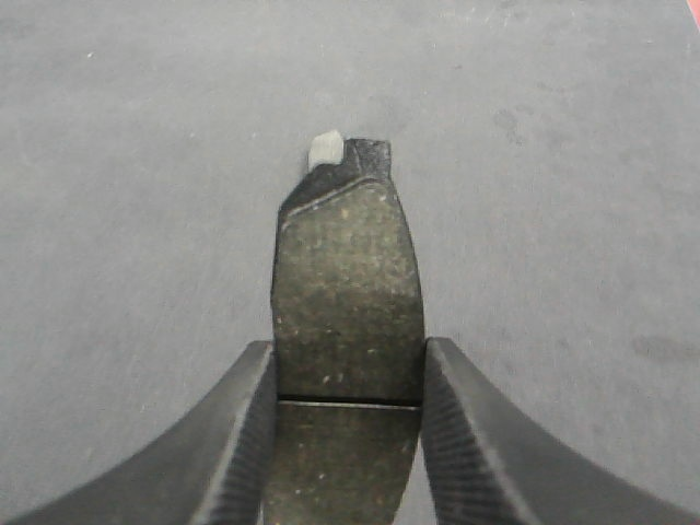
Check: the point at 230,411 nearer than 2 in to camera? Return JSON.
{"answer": false}

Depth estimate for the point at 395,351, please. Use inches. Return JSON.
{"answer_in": 5.2}

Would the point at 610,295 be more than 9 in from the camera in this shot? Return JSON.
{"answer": true}

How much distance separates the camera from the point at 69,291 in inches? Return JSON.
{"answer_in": 15.5}

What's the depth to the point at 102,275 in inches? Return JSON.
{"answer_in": 15.8}

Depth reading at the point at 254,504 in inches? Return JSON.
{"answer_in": 3.9}

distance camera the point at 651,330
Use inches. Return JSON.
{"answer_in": 13.9}

